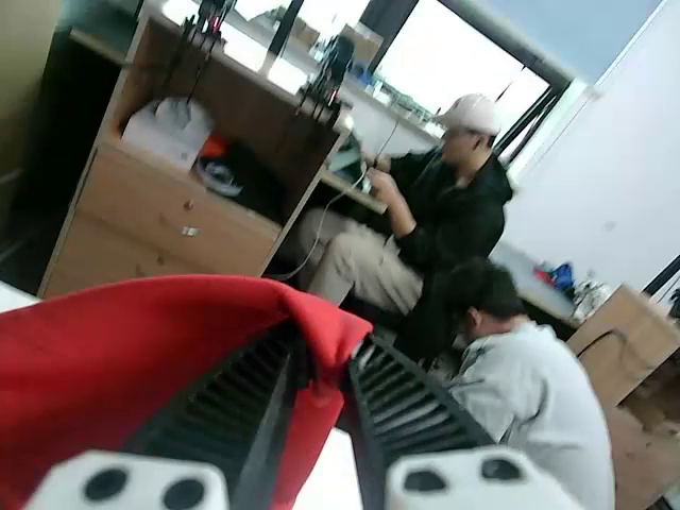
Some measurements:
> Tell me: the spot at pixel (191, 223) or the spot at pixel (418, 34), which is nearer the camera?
The spot at pixel (191, 223).
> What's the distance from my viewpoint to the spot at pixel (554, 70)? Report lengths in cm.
Around 234 cm.
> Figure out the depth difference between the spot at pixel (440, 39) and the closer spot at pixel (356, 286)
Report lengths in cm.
Around 58 cm.
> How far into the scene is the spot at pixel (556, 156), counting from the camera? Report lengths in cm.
Around 248 cm.
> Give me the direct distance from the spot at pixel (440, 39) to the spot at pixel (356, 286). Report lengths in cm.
Around 138 cm.
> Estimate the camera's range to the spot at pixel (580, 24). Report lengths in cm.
Around 221 cm.
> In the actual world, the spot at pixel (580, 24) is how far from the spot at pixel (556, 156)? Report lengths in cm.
Around 61 cm.
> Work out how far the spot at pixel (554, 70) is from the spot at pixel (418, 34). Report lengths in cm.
Around 69 cm.
